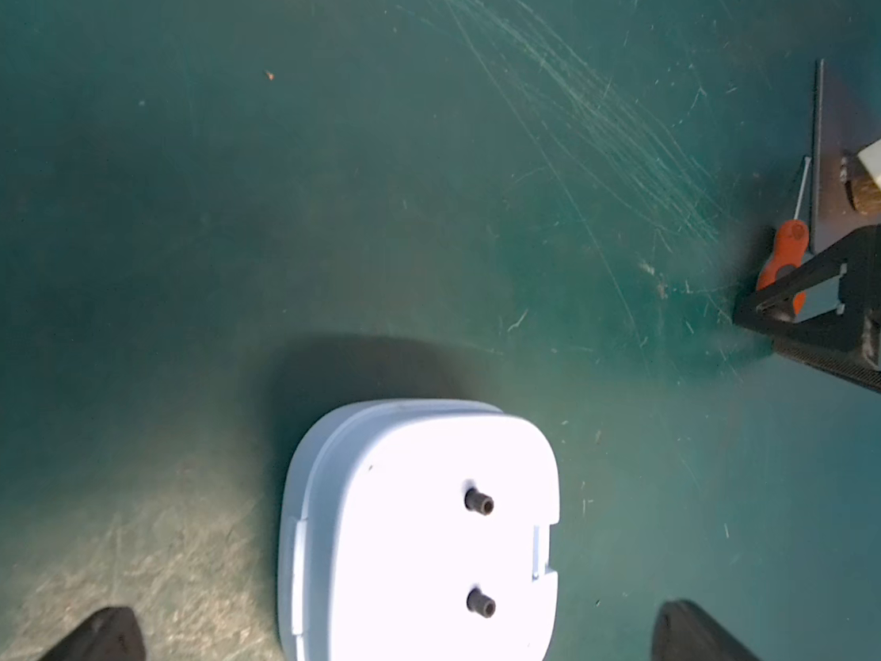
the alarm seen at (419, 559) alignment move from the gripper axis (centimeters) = right: 1, down: 4
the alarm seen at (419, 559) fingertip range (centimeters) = 6
